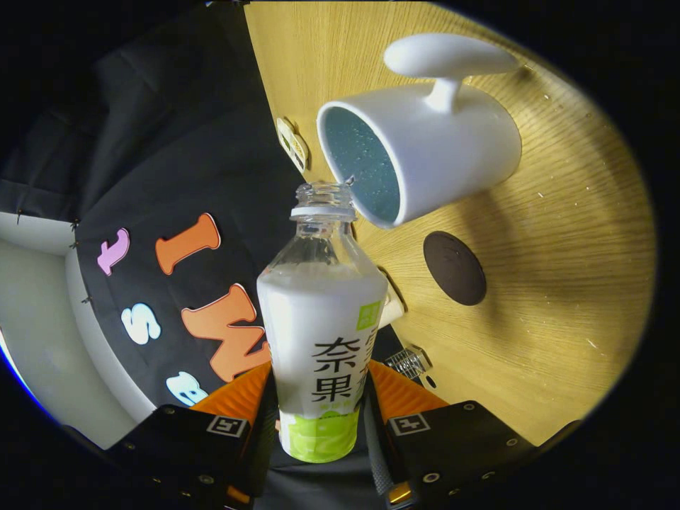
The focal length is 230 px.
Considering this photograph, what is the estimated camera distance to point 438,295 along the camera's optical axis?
0.985 ft

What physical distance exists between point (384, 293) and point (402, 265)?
0.294 meters

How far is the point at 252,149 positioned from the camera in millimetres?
794

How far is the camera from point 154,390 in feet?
2.135

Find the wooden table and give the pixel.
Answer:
[569,283]

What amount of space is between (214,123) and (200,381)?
4.263ft

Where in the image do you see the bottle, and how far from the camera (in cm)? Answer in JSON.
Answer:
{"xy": [321, 340], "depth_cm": 8.5}

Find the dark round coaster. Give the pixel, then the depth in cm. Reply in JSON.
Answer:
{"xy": [454, 268], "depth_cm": 22.7}

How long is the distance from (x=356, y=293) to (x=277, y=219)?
72.3 cm

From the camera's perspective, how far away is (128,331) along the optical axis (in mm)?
672

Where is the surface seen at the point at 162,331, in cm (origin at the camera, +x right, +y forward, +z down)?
(-70.1, 67.8, 34.5)

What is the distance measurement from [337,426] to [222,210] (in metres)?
0.836

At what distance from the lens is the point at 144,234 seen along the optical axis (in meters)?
0.727

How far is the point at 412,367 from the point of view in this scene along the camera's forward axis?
1.539 ft

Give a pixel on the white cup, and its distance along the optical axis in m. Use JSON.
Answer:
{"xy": [427, 149], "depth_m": 0.067}

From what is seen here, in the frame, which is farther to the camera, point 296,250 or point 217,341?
point 217,341

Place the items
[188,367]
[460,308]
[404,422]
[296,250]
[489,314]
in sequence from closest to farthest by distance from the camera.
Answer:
[404,422] < [296,250] < [489,314] < [460,308] < [188,367]

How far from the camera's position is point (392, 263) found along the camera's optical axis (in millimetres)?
416

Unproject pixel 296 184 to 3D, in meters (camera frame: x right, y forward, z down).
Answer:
(-0.150, 0.783, -0.289)

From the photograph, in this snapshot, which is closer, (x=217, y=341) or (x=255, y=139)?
(x=217, y=341)

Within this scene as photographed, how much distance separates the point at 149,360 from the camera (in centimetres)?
66.2
